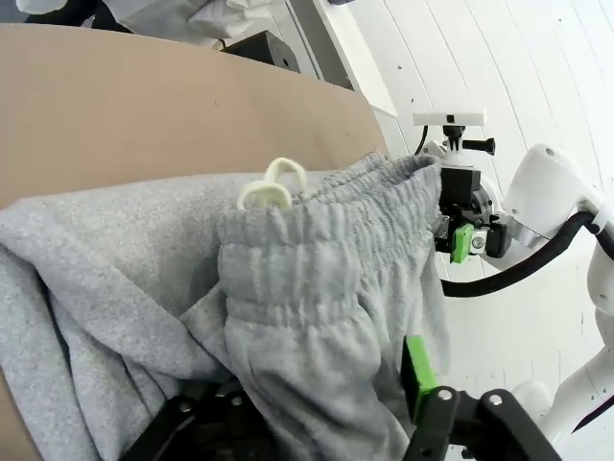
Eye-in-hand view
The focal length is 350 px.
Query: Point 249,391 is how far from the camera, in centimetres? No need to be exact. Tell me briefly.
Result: From where the picture was taken, point 249,391 is about 10cm away.
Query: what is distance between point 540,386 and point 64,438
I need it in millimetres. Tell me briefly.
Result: In the real scene, point 540,386 and point 64,438 are separated by 891mm, point to point.
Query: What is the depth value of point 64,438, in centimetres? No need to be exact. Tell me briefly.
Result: The distance between the lens and point 64,438 is 8cm.
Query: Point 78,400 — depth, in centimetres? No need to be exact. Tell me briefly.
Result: Along the camera's viewing axis, point 78,400 is 8cm out.
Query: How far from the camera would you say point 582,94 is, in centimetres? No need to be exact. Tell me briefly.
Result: The camera is separated from point 582,94 by 123cm.
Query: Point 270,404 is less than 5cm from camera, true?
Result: No.
